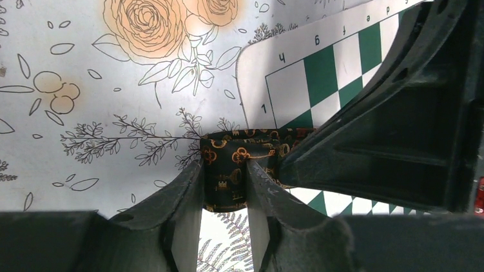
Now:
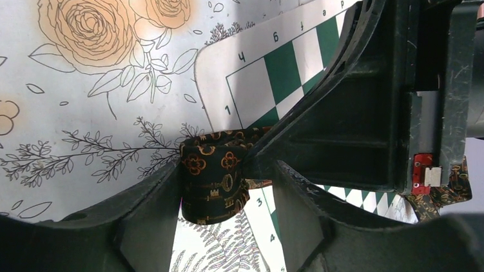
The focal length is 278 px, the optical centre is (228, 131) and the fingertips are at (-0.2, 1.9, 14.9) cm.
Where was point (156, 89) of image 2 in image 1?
[200, 83]
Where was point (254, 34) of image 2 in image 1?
[296, 36]
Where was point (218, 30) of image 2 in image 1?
[261, 30]
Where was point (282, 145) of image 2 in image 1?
[325, 152]
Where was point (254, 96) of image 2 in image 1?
[291, 97]
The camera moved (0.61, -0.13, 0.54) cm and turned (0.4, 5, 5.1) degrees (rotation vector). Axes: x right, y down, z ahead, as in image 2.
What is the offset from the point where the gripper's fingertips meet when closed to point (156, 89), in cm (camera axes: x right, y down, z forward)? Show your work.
Same point in image 1: (200, 83)
Lens distortion: small
Without the rotation = (200, 83) rotated by (-0.4, -5, -5.1) degrees = (171, 88)
Shift in x = 171 − 156 = 15 px
Pixels from centre = 171 − 228 = -57 px
Depth = (focal length × move right − pixels from centre × move ahead) ÷ shift = (278 × 0.61 − (-57) × 0.54) ÷ 15 = (169.58 − (-30.78)) ÷ 15 = 200.36 ÷ 15 = 13.4 cm
Right of the camera = (x − centre x) × depth ÷ focal length = (156 − 228) × 13.4 ÷ 278 = -3.5 cm
Down from the camera = (y − centre y) × depth ÷ focal length = (89 − 131) × 13.4 ÷ 278 = -2.0 cm
Offset = (right, down, depth) − fingertips = (-3.5, -2.0, 13.4) − (-0.2, 1.9, 14.9) = (-3.3, -3.9, -1.5) cm
Between the fingers? no
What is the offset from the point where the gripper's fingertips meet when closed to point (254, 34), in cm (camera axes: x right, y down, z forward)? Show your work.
Same point in image 1: (296, 36)
Lens distortion: small
Without the rotation = (296, 36) rotated by (-0.4, -5, -5.1) degrees = (262, 35)
Shift in x = 262 − 254 = 8 px, too small to triangulate
Depth by eye ≈ 18.2 cm
Right of the camera = (x − centre x) × depth ÷ focal length = (254 − 228) × 18.2 ÷ 278 = 1.7 cm
Down from the camera = (y − centre y) × depth ÷ focal length = (34 − 131) × 18.2 ÷ 278 = -6.4 cm
Offset = (right, down, depth) − fingertips = (1.7, -6.4, 18.2) − (-0.2, 1.9, 14.9) = (1.9, -8.3, 3.3) cm
Between the fingers? no
